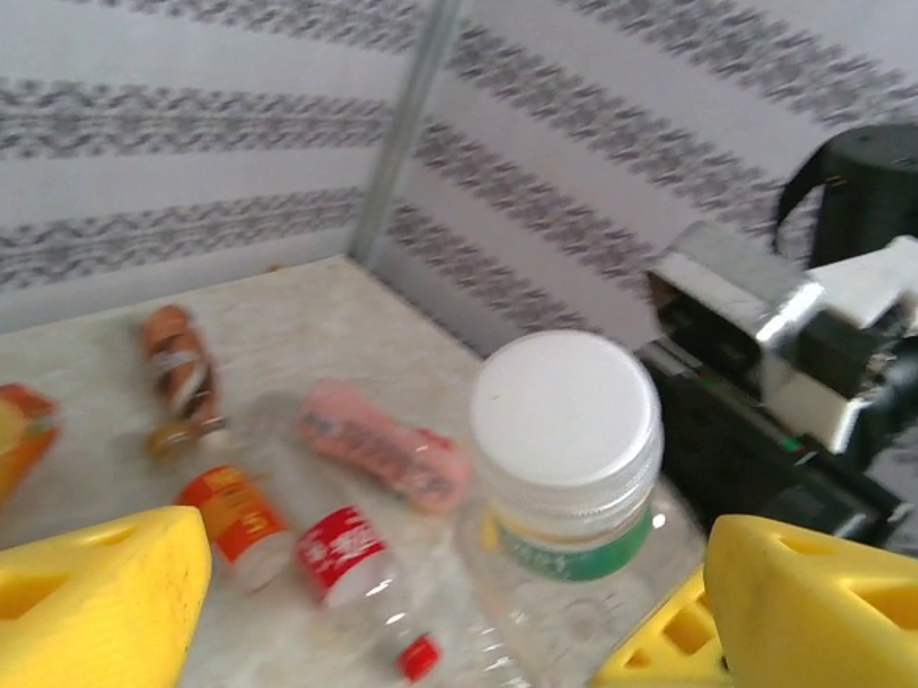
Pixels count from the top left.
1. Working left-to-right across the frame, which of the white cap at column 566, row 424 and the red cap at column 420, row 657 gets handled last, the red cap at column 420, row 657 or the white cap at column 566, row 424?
the white cap
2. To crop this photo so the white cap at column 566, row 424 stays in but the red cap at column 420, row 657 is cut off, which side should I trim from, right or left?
left
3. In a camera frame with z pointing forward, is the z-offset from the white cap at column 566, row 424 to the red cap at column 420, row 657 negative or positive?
positive
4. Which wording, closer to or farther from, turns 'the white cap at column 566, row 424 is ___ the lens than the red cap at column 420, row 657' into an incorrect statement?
farther from
